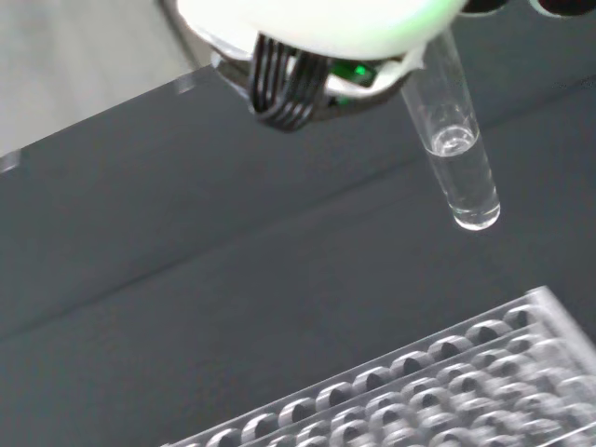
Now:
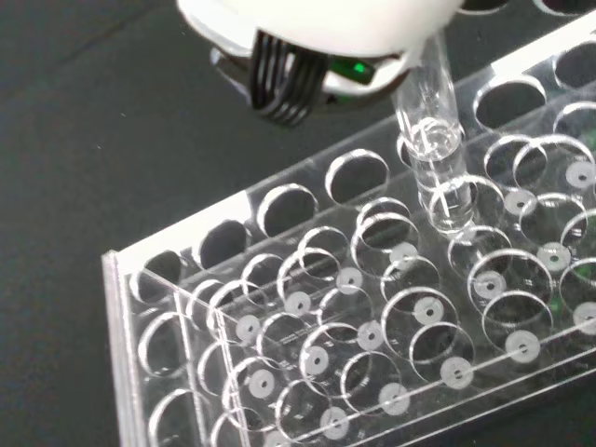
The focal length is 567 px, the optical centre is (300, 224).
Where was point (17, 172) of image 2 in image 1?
[76, 368]
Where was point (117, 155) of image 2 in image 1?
[151, 363]
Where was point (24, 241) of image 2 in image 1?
[78, 421]
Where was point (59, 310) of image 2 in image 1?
out of view
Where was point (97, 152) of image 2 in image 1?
[137, 359]
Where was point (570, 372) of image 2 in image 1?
out of view
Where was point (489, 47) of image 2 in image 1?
[390, 323]
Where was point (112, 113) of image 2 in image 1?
[150, 332]
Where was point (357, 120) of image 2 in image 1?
[311, 359]
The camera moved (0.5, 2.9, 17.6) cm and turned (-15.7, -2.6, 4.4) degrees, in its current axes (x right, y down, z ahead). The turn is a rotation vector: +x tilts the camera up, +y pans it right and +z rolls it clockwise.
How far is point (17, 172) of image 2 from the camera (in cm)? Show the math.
Same point in image 1: (76, 368)
Lens distortion: small
With the camera's turn undone = (76, 368) rotated by (15.7, 2.6, -4.4) degrees = (118, 224)
Parallax in x = 118 - 17 = 101 px
Pixels from centre = 118 - 300 = -182 px
Depth = (focal length * move right - pixels from centre * move ahead) / parallax = (567 * 0.5 - (-182) * 17.6) / 101 = (283.5 - (-3203.2)) / 101 = 3486.7 / 101 = 34.5 cm
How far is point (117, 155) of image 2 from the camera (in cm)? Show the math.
Same point in image 1: (151, 363)
Lens distortion: small
With the camera's turn undone = (151, 363) rotated by (15.7, 2.6, -4.4) degrees = (187, 214)
Parallax in x = 187 - 117 = 70 px
Pixels from centre = 187 - 300 = -113 px
Depth = (focal length * move right - pixels from centre * move ahead) / parallax = (567 * 0.5 - (-113) * 17.6) / 70 = (283.5 - (-1988.8)) / 70 = 2272.3 / 70 = 32.5 cm
